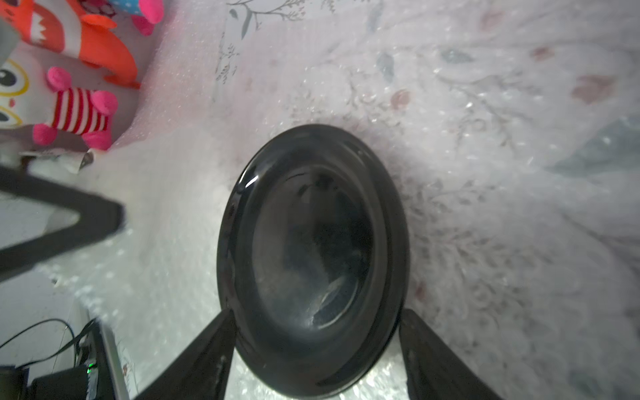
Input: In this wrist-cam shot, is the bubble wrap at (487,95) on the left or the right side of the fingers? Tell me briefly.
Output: Right for the bubble wrap.
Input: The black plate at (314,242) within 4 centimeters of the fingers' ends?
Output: no
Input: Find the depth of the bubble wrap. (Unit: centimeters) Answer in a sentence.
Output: Its depth is about 11.1 centimeters.
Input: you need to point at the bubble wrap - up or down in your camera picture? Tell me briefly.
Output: Up, in the image.
